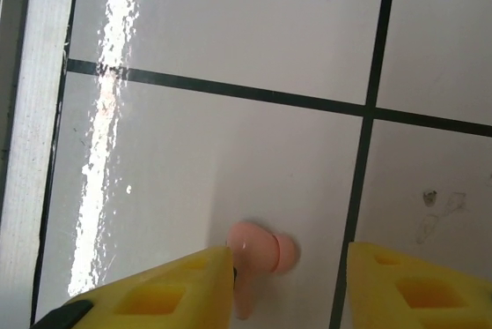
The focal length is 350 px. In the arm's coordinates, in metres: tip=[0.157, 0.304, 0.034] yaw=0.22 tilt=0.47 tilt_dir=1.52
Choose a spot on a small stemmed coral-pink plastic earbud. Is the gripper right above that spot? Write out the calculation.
Small stemmed coral-pink plastic earbud: pixel (260, 251)
Spot straight below the gripper: (280, 238)
Offset right in the picture ≈ -0.007 m
Offset up in the picture ≈ -0.004 m
Picture right, in the arm's axes = (cos(yaw), sin(yaw)) = (cos(0.22), sin(0.22)) = (0.976, 0.218)
Picture up, in the arm's axes = (-sin(yaw), cos(yaw)) = (-0.218, 0.976)
Move = offset right * picture right + offset up * picture up = -0.007 * (0.976, 0.218) + (-0.004) * (-0.218, 0.976) = (-0.006, -0.005) m
Target = tip + move = (0.157, 0.304) + (-0.006, -0.005) = (0.151, 0.299) m
Length of the move = sqrt((-0.006)^2 + (-0.005)^2) = 0.008 m
Lined up (within 0.02 m)? 0.008 < 0.02, so yes
